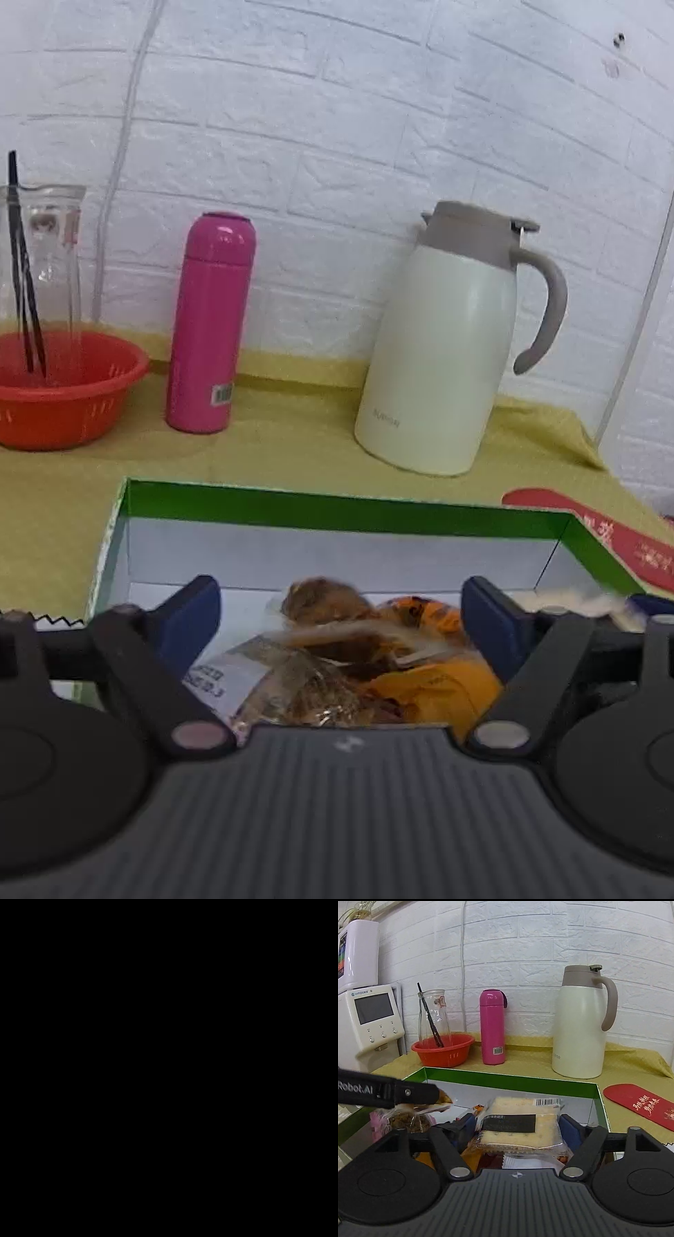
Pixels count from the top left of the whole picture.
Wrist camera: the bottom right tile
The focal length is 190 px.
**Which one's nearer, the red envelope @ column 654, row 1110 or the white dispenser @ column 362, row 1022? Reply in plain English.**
Going with the red envelope.

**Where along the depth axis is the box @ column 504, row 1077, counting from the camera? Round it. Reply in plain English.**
Maybe 28 centimetres.

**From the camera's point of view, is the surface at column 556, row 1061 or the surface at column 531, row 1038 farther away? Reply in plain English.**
That would be the surface at column 531, row 1038.

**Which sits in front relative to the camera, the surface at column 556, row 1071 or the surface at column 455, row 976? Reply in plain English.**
The surface at column 556, row 1071 is closer to the camera.

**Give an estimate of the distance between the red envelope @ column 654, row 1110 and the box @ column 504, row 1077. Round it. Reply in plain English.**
Roughly 28 centimetres in a straight line.

